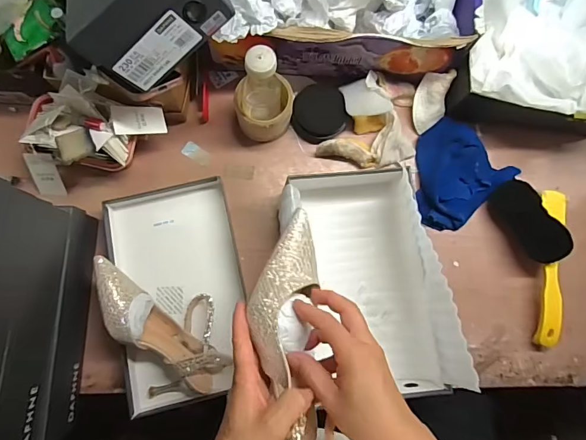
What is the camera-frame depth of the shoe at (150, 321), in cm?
55.3
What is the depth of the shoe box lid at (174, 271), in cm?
59.9
